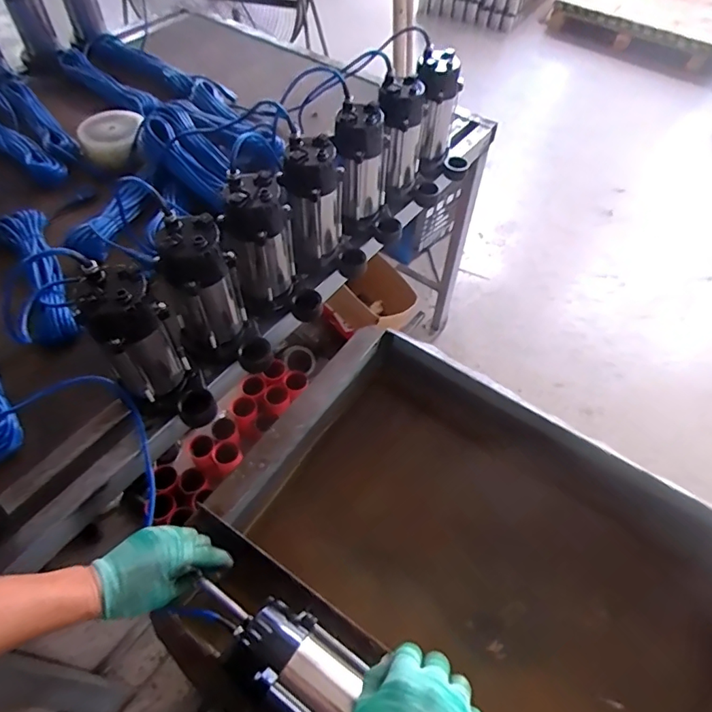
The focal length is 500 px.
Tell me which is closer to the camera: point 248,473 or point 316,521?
point 248,473

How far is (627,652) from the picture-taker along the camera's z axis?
801mm

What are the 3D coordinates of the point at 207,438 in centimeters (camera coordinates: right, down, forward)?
(-42.9, 24.0, 145.7)

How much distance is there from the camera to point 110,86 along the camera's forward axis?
1217mm

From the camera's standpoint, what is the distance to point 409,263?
6.716ft

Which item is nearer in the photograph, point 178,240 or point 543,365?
point 178,240

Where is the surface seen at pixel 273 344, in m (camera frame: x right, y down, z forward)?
(-0.150, -0.022, 0.920)

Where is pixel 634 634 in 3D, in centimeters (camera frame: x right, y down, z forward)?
(44.7, 44.6, 80.6)

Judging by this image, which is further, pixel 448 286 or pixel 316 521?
pixel 448 286

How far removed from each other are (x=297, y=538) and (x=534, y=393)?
117.7 centimetres

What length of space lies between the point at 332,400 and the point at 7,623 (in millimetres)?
502

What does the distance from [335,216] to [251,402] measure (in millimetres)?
803

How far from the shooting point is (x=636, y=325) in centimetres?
196.6

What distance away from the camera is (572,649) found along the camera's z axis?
0.837m

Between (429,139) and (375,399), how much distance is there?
573mm

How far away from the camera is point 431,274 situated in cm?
204.8

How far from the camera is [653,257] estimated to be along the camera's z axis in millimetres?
2140

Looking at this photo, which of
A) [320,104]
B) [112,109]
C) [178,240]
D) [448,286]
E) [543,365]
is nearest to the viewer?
[178,240]

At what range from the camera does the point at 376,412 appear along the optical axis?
3.224 feet

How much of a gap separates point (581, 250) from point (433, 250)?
0.638 meters

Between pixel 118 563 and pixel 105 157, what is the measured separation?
92.4 cm

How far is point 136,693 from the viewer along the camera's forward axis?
119.9cm

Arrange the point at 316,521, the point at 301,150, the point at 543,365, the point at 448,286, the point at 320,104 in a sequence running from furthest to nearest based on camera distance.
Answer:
the point at 543,365, the point at 448,286, the point at 320,104, the point at 316,521, the point at 301,150
